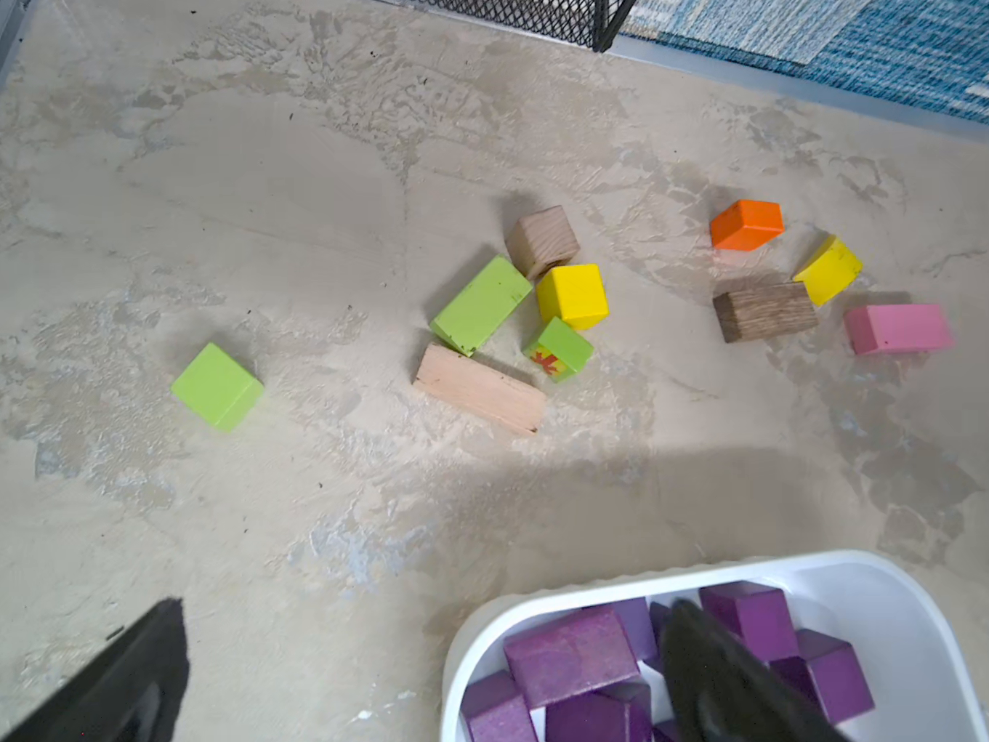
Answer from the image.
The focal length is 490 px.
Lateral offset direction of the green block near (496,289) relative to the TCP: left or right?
right
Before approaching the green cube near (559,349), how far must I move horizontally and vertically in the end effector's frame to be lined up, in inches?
2.9 in right, 1.5 in down
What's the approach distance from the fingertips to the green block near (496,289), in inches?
8.4 in
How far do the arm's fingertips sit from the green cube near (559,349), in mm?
199 mm
